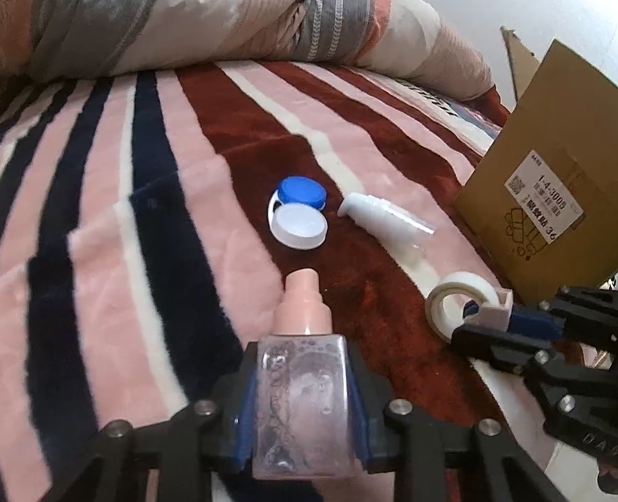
Could you estimate how much farther point (227,29) is from the camera than point (294,124)? Say it as you would aloud.
Answer: Three inches.
Of point (79,125) and point (230,34), which sits deeper in the scene?
Answer: Point (230,34).
If you measured from the camera, would point (251,274) or point (454,61) be closer?
Answer: Point (251,274).
How much distance lies between point (230,34) and point (454,61), point to point? Say it as you would aloud.
Answer: Twenty-one inches.
I'd like the distance from the camera to point (198,304). Say it as you would aloud.
Answer: Five inches.
How far is point (294,124) located from point (198,304)? Say it as you would aloud.
Answer: Eight inches.
